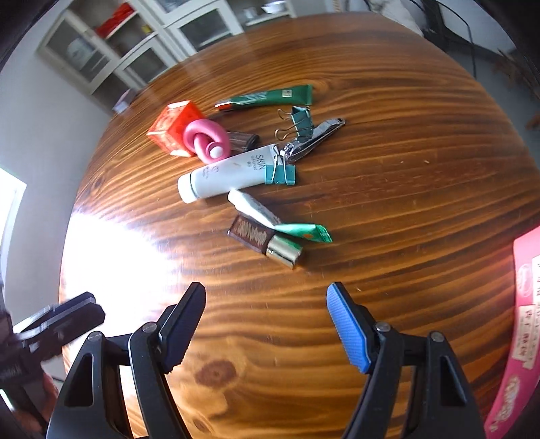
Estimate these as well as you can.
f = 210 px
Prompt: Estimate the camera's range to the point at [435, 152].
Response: 135mm

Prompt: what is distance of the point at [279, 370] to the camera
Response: 131mm

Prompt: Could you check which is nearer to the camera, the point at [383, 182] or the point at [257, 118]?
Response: the point at [383, 182]

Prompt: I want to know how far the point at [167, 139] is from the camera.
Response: 210mm

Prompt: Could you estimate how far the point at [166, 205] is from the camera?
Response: 225mm

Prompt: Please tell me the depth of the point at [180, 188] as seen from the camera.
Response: 185mm

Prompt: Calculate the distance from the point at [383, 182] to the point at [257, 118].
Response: 158mm

